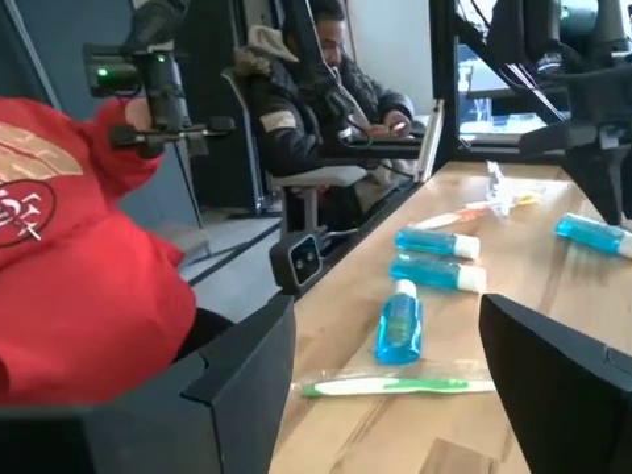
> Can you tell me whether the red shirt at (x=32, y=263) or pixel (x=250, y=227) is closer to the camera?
red shirt at (x=32, y=263)
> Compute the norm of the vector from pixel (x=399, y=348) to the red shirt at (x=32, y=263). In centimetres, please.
35.1
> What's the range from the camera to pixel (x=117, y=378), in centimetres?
46.3
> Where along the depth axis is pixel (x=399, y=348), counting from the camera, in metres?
0.318
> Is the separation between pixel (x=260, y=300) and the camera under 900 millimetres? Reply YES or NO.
NO
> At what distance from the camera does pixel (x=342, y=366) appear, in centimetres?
33.7
